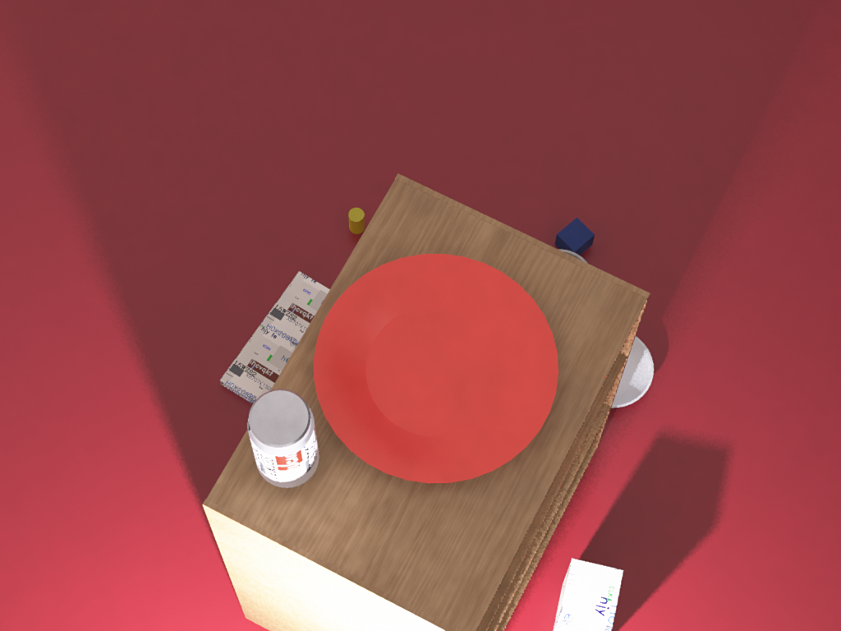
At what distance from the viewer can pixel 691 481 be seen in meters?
2.272

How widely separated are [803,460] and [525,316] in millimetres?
664

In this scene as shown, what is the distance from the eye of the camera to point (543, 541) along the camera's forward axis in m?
2.233

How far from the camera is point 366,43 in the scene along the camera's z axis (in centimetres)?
251.2

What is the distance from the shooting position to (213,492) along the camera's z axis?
67.93 inches

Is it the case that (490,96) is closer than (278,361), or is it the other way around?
(278,361)

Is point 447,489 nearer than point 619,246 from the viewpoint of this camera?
Yes

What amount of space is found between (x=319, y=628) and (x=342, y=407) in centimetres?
37.6

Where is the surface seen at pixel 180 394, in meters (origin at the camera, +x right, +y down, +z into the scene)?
(-0.317, 0.105, 2.309)

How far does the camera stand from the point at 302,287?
235.2 centimetres

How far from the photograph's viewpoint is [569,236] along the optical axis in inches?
93.10

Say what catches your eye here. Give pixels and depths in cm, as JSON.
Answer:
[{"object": "jar", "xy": [283, 438], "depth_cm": 161.2}, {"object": "block", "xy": [575, 237], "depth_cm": 236.4}]

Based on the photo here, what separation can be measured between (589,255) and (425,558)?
790 mm

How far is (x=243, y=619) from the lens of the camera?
2198 mm

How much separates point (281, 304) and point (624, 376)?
1.533 feet

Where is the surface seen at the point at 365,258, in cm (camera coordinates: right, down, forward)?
(-5.7, -5.9, 182.2)

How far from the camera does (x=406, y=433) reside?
1.745 metres

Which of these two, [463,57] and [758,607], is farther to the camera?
[463,57]
